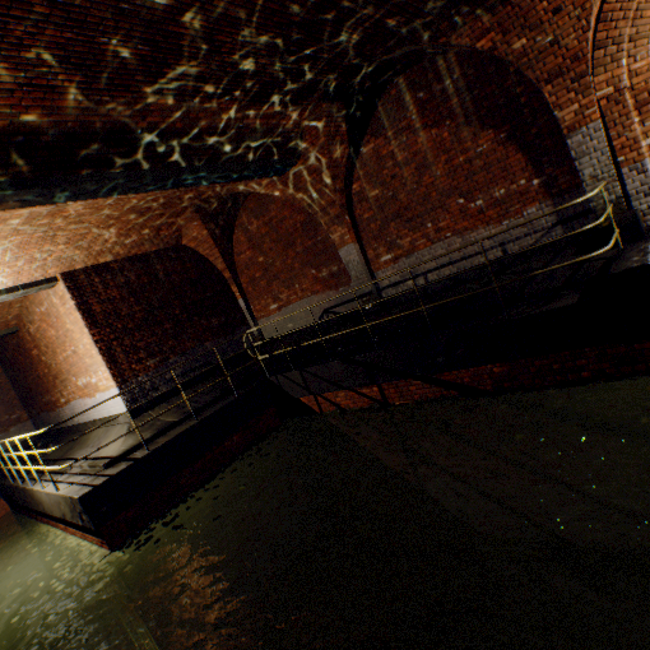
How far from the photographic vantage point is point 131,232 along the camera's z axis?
9900 mm

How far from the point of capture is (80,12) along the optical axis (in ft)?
12.0

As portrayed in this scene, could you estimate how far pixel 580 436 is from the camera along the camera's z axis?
666 centimetres

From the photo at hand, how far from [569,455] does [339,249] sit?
649 centimetres

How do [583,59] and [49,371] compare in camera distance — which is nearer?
[583,59]

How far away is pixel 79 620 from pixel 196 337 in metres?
9.05

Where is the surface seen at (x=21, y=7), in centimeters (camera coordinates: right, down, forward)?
(-253, -262, 333)

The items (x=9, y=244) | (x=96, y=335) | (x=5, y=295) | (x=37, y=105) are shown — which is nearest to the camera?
(x=37, y=105)

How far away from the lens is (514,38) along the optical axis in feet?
22.5

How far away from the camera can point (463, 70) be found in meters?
7.97

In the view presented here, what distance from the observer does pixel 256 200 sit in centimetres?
1174

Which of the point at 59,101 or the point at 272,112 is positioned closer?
the point at 59,101

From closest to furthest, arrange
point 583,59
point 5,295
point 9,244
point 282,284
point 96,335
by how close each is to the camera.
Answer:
point 583,59 → point 9,244 → point 5,295 → point 96,335 → point 282,284

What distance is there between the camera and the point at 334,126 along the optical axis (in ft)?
28.5

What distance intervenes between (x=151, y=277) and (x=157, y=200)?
10.1ft

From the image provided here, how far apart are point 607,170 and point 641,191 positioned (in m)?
0.62

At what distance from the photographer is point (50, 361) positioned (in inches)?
475

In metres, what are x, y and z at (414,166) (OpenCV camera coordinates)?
(1.84, -3.32, 9.00)

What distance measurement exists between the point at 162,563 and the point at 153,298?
672cm

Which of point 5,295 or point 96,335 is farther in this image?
point 96,335

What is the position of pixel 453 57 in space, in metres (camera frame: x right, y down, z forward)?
(2.29, -4.87, 8.00)

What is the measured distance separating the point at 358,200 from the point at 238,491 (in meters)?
7.37

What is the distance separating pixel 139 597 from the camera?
702cm
